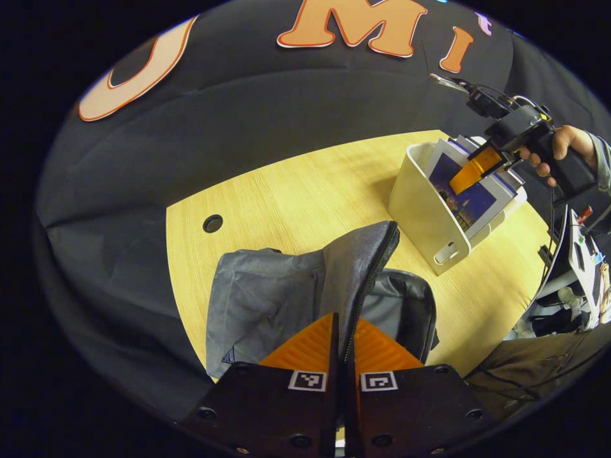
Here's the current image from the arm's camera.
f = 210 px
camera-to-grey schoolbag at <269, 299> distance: 33.4 cm.
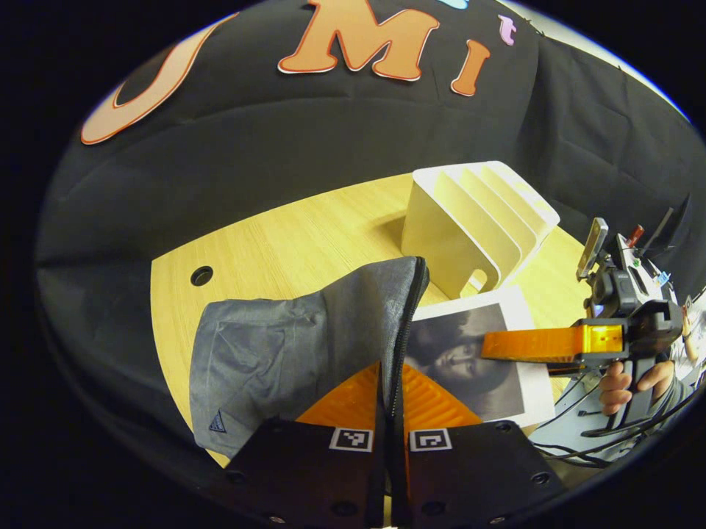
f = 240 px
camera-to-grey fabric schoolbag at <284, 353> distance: 29.2 cm.
